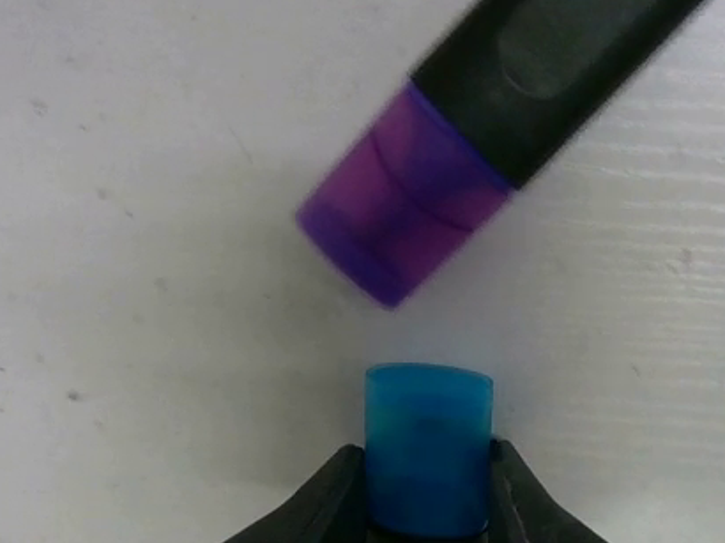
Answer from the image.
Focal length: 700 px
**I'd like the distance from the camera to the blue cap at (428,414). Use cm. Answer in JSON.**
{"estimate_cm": 13.0}

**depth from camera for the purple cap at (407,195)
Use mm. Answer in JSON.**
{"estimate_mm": 118}

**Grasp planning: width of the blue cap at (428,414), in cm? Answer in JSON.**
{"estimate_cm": 2.4}

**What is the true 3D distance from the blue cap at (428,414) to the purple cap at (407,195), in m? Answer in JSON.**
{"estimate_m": 0.040}

